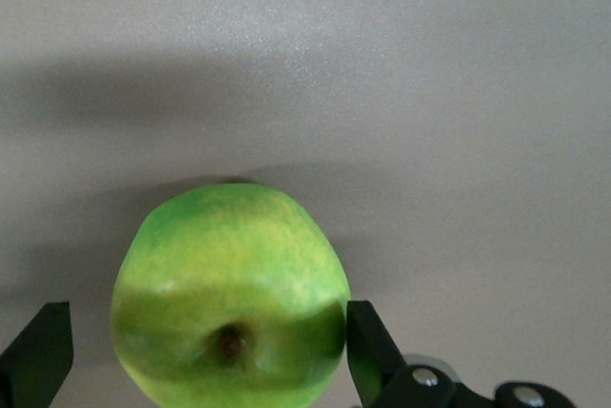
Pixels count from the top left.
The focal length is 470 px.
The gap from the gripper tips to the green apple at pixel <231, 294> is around 1.3 in.
